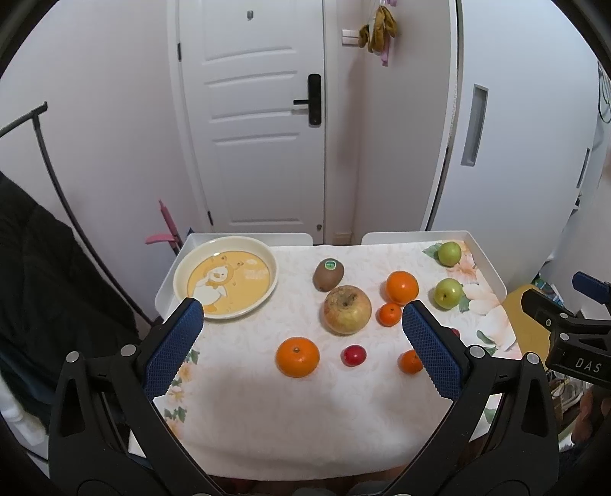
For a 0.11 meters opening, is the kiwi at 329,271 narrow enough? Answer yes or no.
Yes
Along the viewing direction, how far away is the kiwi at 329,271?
~39.0 centimeters
